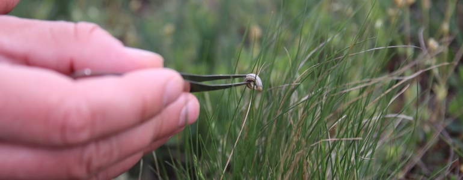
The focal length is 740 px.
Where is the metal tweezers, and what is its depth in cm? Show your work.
Location: (187, 78)
Edges: (73, 73), (247, 83)
Span in pixels = sqrt((247 - 73)**2 + (83 - 73)**2) = 174 px
Actual span ~ 5.7 cm
Distance = focal length * actual span / span in pixels = 740 * 5.7 / 174 = 24.2 cm
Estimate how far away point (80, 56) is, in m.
0.229
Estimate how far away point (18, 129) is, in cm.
20.3
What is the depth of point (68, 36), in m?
0.233
